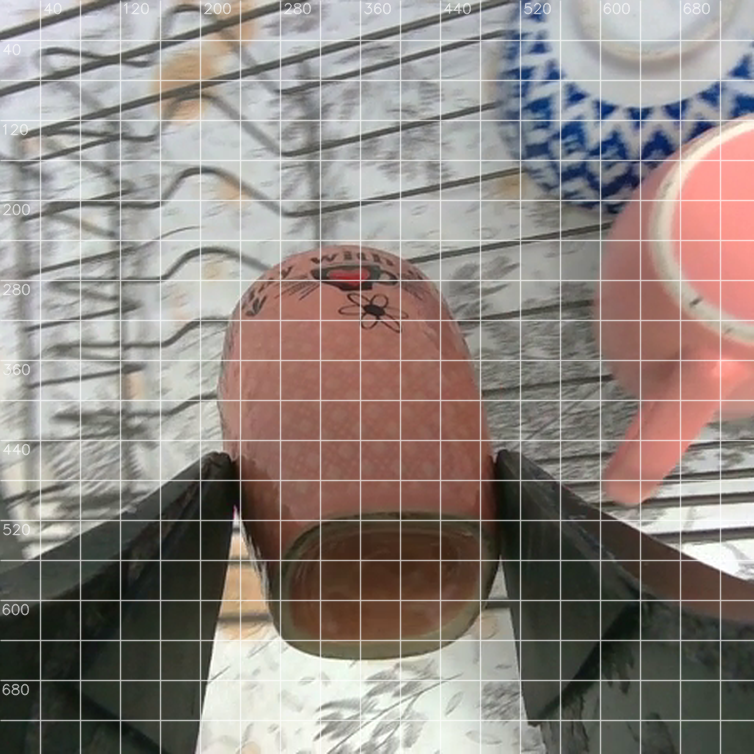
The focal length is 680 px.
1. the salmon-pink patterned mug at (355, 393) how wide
0.052 m
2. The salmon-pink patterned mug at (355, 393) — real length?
0.094 m
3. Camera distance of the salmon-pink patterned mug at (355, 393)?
0.134 m
